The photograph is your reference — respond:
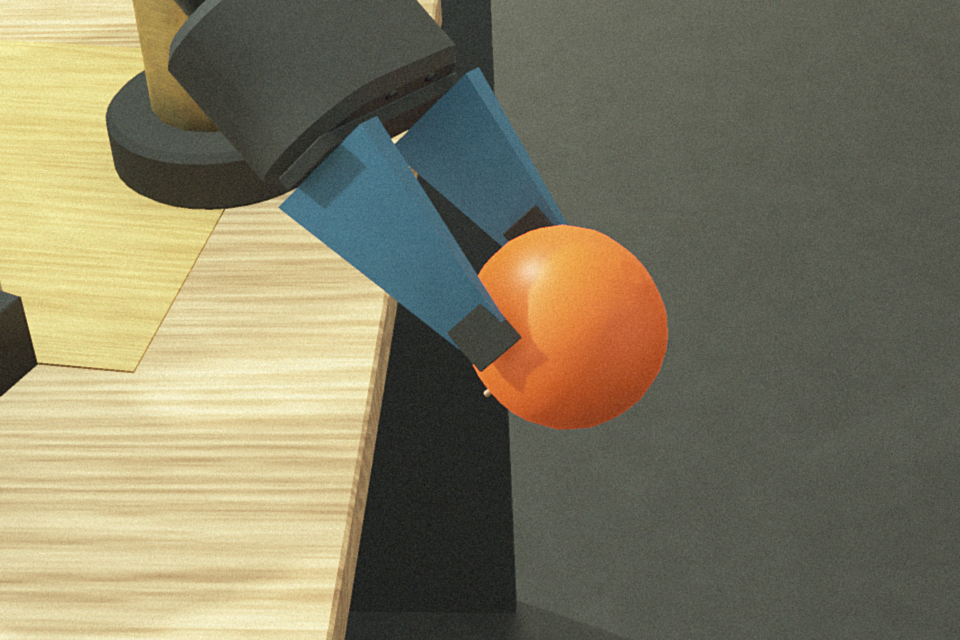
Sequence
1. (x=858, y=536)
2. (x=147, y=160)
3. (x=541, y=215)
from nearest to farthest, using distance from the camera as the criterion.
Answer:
(x=541, y=215)
(x=147, y=160)
(x=858, y=536)

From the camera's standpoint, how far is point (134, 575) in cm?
71.3

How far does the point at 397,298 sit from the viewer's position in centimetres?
61.5

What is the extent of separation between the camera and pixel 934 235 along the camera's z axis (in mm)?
2482

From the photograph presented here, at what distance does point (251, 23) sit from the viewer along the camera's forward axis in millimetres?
595

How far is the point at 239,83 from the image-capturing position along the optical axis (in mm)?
597

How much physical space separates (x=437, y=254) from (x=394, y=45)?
8.5 centimetres

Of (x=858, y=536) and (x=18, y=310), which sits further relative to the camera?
(x=858, y=536)

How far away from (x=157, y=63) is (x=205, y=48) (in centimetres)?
32.5

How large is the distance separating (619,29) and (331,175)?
247.9 cm

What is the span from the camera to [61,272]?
0.888 m

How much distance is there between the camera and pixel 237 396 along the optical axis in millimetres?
804

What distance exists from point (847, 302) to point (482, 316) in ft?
5.993

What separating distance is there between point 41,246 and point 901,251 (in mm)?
1754

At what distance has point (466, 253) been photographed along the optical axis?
163.9 centimetres

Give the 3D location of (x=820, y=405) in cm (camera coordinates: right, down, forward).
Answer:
(43.1, 10.8, 219.3)

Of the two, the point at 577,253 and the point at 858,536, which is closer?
the point at 577,253

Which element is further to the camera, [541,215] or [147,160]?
[147,160]

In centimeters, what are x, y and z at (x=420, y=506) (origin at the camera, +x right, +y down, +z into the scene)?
(-6.3, 19.8, 184.1)

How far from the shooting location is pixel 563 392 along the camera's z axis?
0.616m

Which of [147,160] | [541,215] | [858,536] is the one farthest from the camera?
[858,536]

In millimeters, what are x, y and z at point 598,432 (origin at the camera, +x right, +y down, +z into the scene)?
(149, 141, 2170)

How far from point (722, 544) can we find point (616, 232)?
2.142 feet
